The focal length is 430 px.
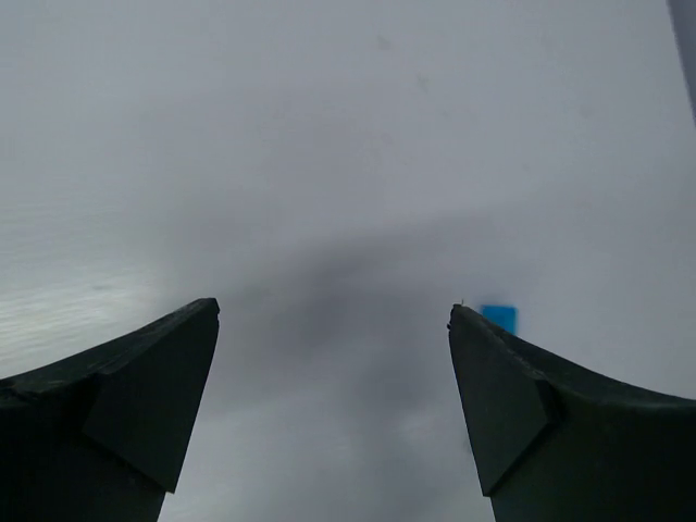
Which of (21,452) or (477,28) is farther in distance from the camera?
(477,28)

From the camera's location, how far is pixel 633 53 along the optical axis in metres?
0.36

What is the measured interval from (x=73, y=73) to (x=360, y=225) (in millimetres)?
181

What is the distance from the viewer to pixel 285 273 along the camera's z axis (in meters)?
0.26

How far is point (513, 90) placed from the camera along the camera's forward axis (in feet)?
1.04

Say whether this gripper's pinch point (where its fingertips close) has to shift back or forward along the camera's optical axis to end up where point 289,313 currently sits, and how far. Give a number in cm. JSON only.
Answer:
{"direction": "forward", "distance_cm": 10.7}

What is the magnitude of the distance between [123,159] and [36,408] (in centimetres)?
20.3

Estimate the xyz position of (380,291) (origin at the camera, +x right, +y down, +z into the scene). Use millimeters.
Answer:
(20, 17, 275)

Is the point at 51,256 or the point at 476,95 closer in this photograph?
the point at 51,256

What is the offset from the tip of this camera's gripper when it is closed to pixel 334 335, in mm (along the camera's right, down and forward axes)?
(-2, 27, 114)

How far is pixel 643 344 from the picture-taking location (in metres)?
0.34

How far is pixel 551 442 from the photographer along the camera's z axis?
0.07m

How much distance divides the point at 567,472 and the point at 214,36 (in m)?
0.28

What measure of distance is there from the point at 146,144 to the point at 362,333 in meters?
0.17

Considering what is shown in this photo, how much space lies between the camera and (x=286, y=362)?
0.833 feet

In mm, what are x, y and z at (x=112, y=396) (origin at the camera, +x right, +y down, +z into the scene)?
(-47, 26, 85)

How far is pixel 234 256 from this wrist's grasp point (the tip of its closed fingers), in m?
0.12

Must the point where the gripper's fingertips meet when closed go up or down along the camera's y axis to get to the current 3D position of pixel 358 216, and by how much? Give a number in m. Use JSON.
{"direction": "up", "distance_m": 0.047}

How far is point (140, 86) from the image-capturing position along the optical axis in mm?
239

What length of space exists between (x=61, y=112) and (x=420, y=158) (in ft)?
0.70

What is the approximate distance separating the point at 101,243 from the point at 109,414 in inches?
6.81

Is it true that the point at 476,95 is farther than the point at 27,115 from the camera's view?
Yes

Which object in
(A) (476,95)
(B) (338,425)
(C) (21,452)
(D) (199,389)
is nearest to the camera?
(C) (21,452)

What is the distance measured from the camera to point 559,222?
0.32 metres

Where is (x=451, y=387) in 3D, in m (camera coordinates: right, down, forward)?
(0.069, 0.082, 0.285)

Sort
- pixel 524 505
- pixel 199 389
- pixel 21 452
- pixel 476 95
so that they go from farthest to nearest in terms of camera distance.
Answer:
pixel 476 95
pixel 199 389
pixel 524 505
pixel 21 452

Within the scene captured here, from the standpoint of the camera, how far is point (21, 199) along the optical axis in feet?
0.72
